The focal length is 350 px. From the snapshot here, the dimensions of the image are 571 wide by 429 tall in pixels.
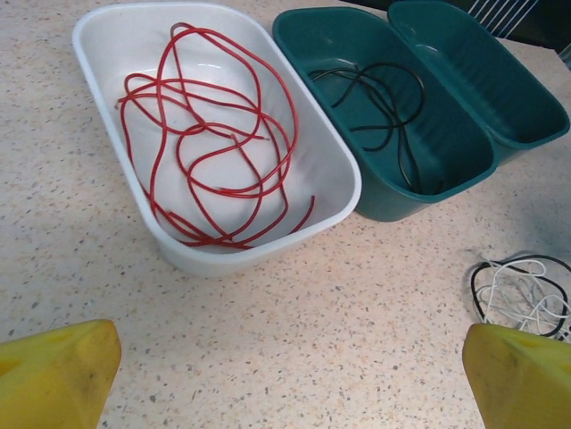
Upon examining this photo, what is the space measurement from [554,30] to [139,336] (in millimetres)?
847

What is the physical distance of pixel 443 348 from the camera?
0.948 feet

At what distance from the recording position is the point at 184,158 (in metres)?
0.303

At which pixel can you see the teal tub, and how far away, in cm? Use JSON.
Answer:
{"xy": [393, 201], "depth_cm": 28.6}

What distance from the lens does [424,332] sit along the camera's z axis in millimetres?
291

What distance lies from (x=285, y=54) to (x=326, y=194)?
0.135 meters

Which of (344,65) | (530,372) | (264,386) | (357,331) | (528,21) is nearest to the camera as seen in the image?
(530,372)

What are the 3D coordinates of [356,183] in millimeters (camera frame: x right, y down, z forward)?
(54, -23, 263)

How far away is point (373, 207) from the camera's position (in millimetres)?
309

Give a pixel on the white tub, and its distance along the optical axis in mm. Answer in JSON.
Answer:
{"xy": [224, 259], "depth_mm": 203}

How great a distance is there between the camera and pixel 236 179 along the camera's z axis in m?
0.309

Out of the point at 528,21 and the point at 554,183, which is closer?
the point at 554,183

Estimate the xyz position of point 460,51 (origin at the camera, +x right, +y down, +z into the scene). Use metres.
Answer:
(0.253, -0.235, 0.497)

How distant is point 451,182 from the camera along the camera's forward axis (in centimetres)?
37.2

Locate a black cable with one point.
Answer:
(390, 111)

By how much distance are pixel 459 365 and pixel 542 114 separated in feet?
1.128

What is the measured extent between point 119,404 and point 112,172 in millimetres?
171

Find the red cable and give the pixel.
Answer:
(239, 190)

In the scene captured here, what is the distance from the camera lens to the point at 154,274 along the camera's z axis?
252mm

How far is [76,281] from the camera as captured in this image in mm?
235

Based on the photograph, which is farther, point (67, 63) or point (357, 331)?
point (67, 63)

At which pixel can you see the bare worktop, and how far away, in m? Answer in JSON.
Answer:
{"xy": [294, 313], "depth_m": 0.268}
